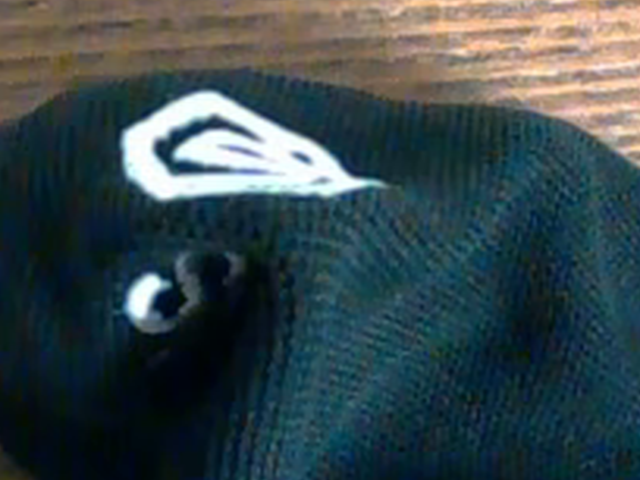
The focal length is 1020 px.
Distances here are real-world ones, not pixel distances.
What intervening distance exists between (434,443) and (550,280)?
0.020m

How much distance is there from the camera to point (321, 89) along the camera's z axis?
0.315 feet

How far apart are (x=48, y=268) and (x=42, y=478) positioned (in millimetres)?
22

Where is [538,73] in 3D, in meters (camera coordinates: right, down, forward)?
(0.024, -0.018, 0.115)

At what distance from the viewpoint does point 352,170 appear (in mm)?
91

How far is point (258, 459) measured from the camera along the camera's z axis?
3.22 inches

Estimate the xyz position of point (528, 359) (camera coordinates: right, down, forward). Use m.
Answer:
(0.020, 0.012, 0.103)

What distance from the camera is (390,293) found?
9.2 cm

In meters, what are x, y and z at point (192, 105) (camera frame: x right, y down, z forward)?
(-0.011, -0.011, 0.086)

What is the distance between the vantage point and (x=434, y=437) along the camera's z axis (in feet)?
0.333

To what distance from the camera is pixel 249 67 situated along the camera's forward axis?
4.03 inches

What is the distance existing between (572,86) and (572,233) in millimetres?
22

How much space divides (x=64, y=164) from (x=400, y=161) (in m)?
0.031

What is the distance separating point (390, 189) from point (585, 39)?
40 millimetres

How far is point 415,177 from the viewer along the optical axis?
0.308 ft

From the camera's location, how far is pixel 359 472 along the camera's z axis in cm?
10.0

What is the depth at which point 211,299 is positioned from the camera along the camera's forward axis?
0.082m

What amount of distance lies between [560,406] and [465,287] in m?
0.016
